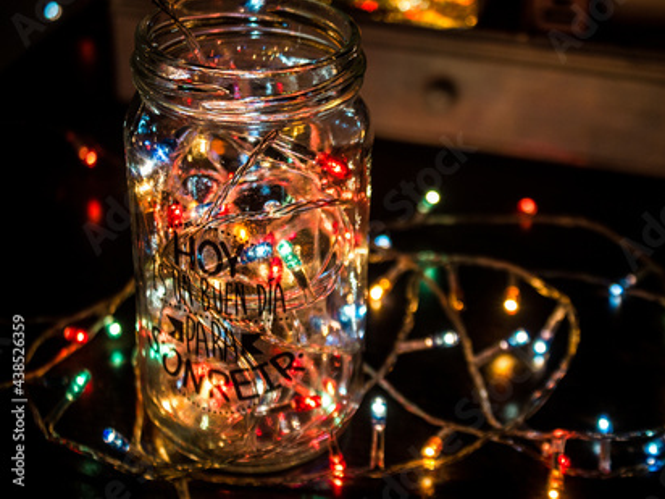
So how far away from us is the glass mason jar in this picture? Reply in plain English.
About 48.9 cm from the camera.

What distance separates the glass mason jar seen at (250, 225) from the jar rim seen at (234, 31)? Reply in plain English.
~6.6 cm

